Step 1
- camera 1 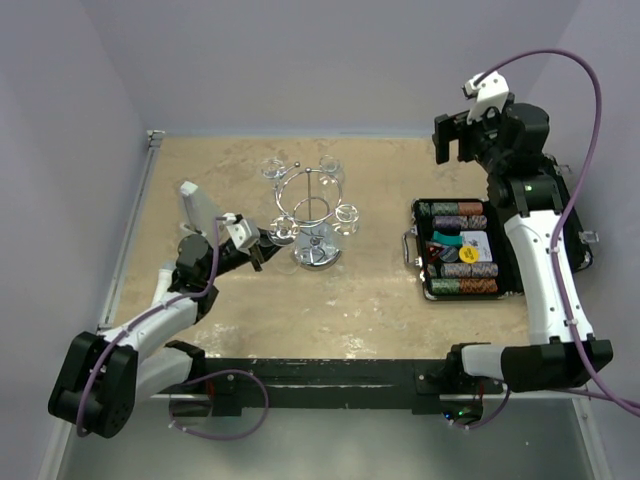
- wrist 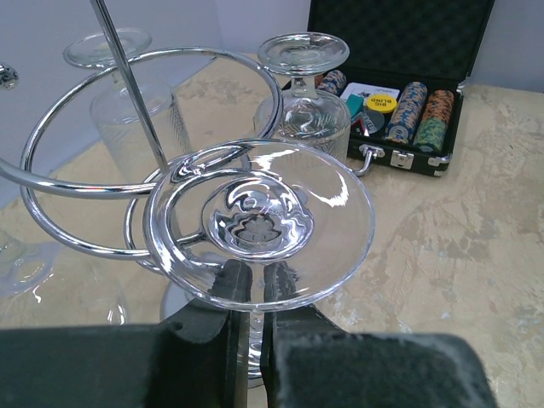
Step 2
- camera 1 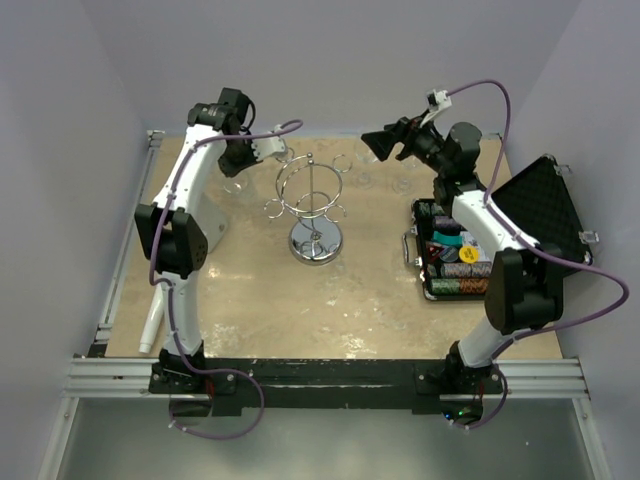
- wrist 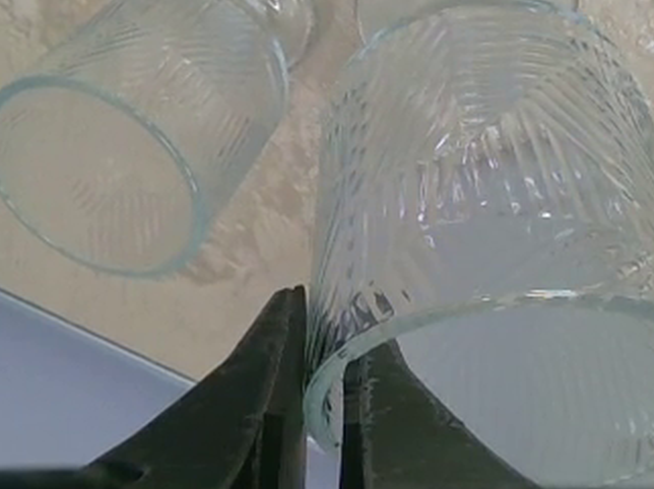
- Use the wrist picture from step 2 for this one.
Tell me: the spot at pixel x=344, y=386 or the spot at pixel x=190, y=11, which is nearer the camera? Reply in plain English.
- The nearer to the camera, of the spot at pixel x=344, y=386 and the spot at pixel x=190, y=11, is the spot at pixel x=344, y=386.
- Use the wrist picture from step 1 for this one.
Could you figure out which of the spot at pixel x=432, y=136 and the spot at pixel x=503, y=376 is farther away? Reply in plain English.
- Of the two, the spot at pixel x=432, y=136 and the spot at pixel x=503, y=376, the farther is the spot at pixel x=432, y=136.
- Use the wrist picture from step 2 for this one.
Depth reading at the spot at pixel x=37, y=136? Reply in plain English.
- The distance between the lens and the spot at pixel x=37, y=136 is 22.2 cm.
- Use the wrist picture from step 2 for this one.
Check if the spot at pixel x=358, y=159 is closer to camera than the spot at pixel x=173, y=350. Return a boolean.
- True
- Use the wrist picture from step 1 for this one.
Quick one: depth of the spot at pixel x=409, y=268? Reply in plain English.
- The spot at pixel x=409, y=268 appears at a camera distance of 36.0 cm.
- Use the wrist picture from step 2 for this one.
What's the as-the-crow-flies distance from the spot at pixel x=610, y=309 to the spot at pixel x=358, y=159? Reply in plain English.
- Between the spot at pixel x=610, y=309 and the spot at pixel x=358, y=159, the distance is 5.1 cm.
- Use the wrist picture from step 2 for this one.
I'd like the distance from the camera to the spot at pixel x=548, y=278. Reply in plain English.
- The estimated depth of the spot at pixel x=548, y=278 from the camera is 10.2 cm.
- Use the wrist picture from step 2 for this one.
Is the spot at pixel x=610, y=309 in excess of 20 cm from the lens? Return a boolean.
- False
